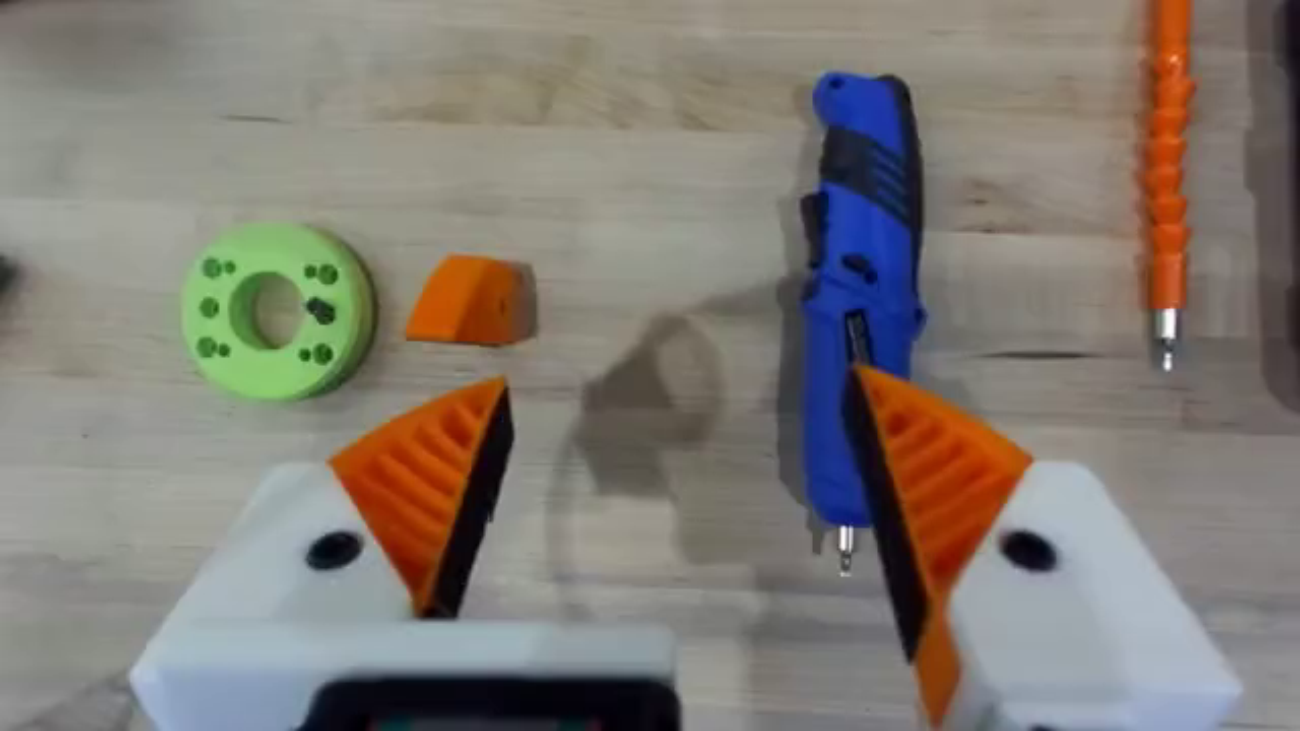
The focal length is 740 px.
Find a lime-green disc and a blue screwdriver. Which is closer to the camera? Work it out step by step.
Lime-green disc: pixel (291, 372), depth: about 35.8 cm
Blue screwdriver: pixel (864, 313), depth: about 32.5 cm
Compare the depths: 32.5 < 35.8
Closer to the camera: blue screwdriver
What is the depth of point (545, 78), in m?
0.374
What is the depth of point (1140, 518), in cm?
36.0
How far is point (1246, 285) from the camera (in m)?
0.360
